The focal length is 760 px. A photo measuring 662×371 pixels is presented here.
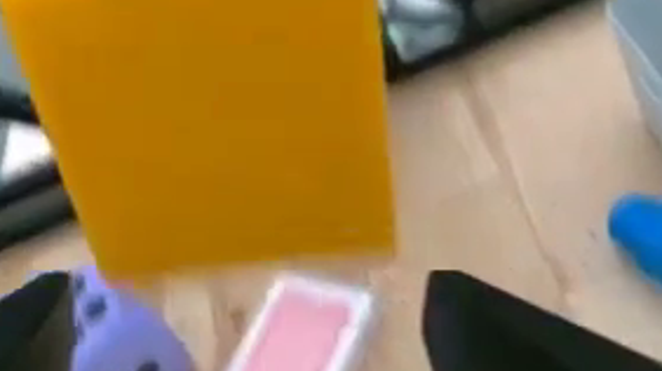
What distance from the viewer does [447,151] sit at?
517 millimetres

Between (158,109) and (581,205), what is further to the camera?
(581,205)

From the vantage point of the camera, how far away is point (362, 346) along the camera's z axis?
42.9 centimetres

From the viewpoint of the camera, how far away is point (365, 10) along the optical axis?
0.066 meters

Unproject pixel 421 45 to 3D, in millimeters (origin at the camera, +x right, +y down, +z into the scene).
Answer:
(60, -99, 561)

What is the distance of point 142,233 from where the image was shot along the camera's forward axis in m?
0.077

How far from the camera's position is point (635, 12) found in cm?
44.0

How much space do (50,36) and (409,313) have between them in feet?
1.302

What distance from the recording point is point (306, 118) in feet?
0.235

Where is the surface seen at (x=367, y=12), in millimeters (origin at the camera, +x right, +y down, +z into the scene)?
(3, -15, 66)

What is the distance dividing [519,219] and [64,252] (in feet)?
1.132

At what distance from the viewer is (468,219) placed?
0.475 metres

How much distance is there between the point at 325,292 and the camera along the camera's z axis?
0.449 meters

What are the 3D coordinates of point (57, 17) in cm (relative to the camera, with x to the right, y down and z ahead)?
(-2.3, -1.4, 6.1)

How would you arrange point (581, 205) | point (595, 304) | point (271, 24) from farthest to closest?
1. point (581, 205)
2. point (595, 304)
3. point (271, 24)

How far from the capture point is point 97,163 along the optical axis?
0.232 ft

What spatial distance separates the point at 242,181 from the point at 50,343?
33mm

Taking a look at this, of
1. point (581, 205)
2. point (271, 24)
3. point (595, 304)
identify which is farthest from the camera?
point (581, 205)

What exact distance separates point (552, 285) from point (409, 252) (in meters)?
0.082

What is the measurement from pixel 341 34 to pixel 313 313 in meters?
0.385

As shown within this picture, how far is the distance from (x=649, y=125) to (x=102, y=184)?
439 mm

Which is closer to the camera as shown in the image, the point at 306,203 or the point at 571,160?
the point at 306,203
